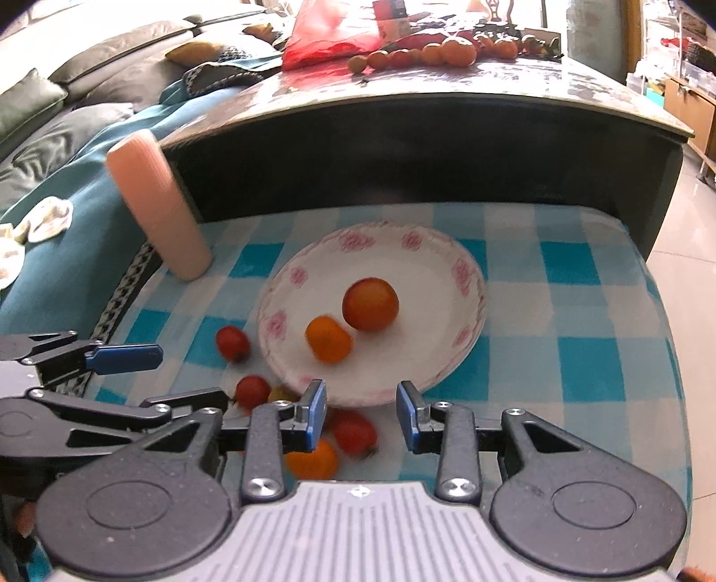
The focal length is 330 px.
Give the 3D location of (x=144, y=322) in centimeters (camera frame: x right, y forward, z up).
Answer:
(-26.1, 34.4, -1.4)

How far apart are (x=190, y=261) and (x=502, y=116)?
1.216 ft

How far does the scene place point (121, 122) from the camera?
0.49 metres

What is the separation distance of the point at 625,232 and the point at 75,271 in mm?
624

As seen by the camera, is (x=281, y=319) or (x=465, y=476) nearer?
(x=465, y=476)

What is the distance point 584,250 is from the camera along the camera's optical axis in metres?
0.28

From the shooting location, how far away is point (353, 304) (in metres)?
0.24

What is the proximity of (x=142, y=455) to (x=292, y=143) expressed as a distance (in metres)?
0.34

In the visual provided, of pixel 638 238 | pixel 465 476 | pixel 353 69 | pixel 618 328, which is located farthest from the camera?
pixel 353 69

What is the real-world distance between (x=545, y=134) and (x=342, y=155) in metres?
0.21

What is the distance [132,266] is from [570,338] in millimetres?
494

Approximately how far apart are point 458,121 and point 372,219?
0.483 feet

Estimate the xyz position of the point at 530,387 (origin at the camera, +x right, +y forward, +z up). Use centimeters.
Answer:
(12.4, 21.6, -5.5)

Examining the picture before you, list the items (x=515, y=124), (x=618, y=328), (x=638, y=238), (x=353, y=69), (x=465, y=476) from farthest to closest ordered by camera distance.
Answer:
(x=353, y=69) → (x=638, y=238) → (x=515, y=124) → (x=618, y=328) → (x=465, y=476)

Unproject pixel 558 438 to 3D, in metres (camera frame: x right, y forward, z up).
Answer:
(0.051, 0.070, -0.033)

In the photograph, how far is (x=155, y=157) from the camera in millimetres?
266

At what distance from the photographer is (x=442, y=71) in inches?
12.40

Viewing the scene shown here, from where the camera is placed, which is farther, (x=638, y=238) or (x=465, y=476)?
(x=638, y=238)

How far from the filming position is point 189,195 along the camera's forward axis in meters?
0.42

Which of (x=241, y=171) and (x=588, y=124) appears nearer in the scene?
(x=588, y=124)

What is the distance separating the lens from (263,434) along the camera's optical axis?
0.08 m

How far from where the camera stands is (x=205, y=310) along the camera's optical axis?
33.8 centimetres

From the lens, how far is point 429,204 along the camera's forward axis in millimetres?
354
